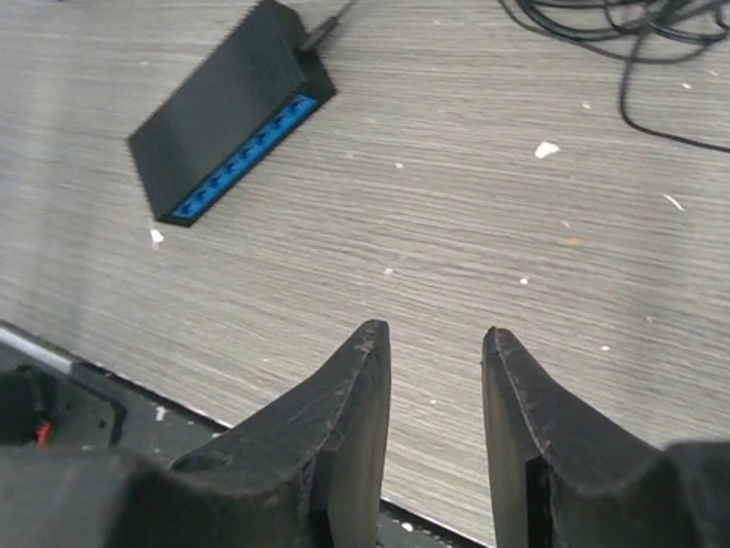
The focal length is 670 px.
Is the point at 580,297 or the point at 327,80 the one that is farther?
the point at 327,80

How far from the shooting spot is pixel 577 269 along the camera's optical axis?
11.56 inches

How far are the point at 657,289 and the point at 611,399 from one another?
52 millimetres

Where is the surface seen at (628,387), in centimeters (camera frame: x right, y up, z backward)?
(11.5, -4.9, -27.7)

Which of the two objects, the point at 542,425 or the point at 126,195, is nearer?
the point at 542,425

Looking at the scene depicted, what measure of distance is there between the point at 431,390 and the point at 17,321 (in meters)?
0.38

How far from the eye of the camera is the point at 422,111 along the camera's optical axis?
13.67 inches

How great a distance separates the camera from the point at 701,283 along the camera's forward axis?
10.30 inches

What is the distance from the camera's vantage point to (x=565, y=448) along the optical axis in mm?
77

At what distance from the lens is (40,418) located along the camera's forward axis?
504mm

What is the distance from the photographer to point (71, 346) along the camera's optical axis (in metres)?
0.52

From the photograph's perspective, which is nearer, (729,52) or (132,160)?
(729,52)

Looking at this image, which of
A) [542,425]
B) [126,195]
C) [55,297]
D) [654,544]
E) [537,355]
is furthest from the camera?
[55,297]

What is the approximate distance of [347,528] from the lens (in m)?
0.09

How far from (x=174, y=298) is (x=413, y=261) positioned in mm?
185

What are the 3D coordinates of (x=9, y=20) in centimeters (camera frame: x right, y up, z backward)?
(-29.8, 21.5, -59.6)

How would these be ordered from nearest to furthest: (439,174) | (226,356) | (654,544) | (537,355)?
(654,544)
(537,355)
(439,174)
(226,356)

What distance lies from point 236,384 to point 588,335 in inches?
8.64

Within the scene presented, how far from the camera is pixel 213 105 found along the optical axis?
40.3cm

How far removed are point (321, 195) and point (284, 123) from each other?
47 millimetres

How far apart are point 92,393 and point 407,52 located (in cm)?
31.6

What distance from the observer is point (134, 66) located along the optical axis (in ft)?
1.61

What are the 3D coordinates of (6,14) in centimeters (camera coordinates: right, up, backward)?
(-30.2, 22.1, -59.9)
